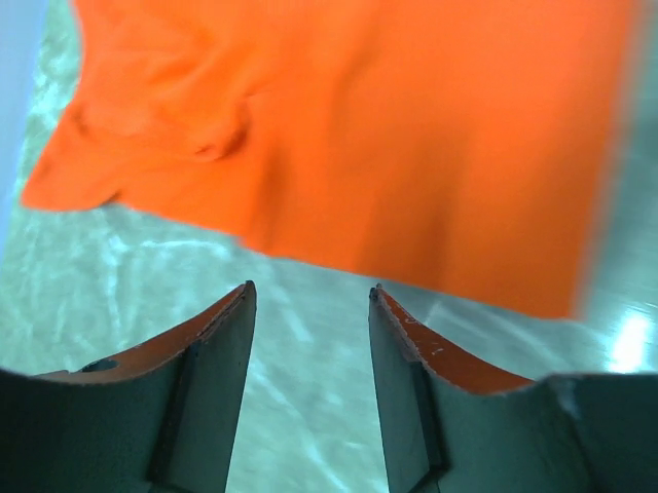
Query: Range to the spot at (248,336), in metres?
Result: Approx. 0.140m.
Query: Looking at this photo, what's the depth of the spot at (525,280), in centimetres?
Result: Approx. 20.7cm.
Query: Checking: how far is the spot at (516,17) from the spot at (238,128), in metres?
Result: Approx. 0.173m.
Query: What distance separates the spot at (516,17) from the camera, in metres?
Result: Approx. 0.206m.
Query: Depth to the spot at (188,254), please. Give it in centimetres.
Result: Approx. 30.2cm.
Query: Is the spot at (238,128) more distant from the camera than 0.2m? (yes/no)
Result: Yes.
